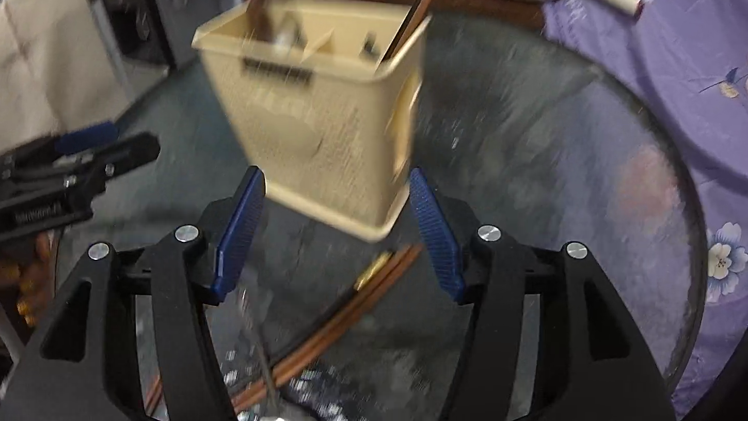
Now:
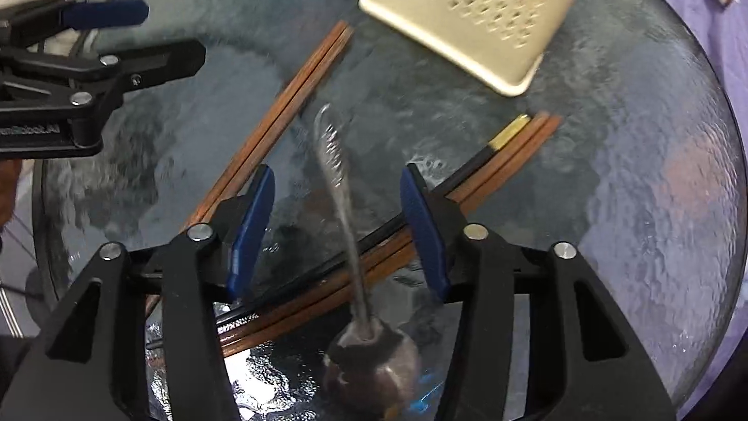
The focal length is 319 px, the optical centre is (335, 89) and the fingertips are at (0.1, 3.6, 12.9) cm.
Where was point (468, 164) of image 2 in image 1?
[337, 302]
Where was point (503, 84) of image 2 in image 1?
[367, 233]
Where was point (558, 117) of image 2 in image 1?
[419, 246]
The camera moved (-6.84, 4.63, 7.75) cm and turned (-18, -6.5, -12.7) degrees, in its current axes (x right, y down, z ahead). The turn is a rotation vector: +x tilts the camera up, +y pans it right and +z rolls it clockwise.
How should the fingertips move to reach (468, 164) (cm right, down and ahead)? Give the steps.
Match in image 1: (337, 302)
Lens distortion: too large to triangulate
Estimated depth ~ 14.7 cm
Right of the camera ~ 6.7 cm
Down from the camera ~ 3.8 cm
From the fingertips = (right, down, depth) - fingertips = (6.7, 3.8, 14.7) - (0.1, 3.6, 12.9) = (6.6, 0.2, 1.8) cm
Would closing now pinch that exact spot? no
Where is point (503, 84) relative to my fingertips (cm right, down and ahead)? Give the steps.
Match in image 1: (367, 233)
Lens distortion: too large to triangulate
Estimated depth ~ 17.7 cm
Right of the camera ~ 10.3 cm
Down from the camera ~ -0.3 cm
From the fingertips = (right, down, depth) - fingertips = (10.3, -0.3, 17.7) - (0.1, 3.6, 12.9) = (10.2, -3.9, 4.8) cm
Would closing now pinch that exact spot? no
